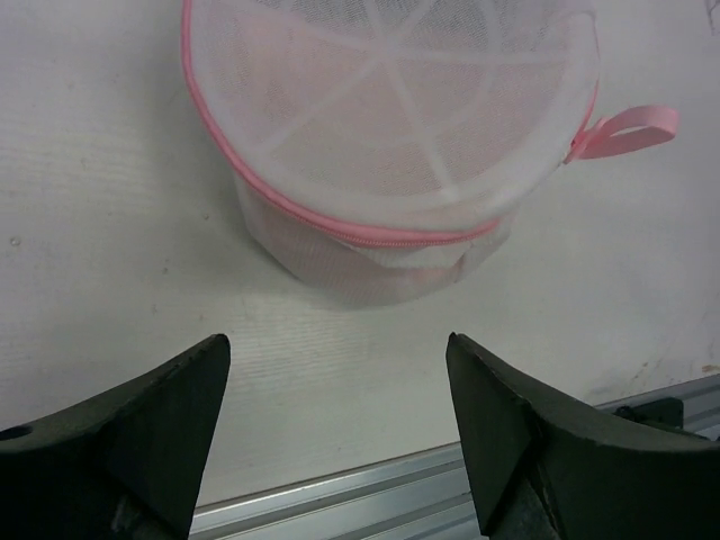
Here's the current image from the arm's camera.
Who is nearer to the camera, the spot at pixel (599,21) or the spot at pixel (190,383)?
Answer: the spot at pixel (190,383)
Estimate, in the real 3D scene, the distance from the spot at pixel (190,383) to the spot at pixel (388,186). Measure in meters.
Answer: 0.088 meters
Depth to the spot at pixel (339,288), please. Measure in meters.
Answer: 0.280 meters
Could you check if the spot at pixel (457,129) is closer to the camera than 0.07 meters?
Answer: no
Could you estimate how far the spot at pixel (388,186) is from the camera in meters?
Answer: 0.152 meters
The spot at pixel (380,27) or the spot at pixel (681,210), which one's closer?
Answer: the spot at pixel (380,27)
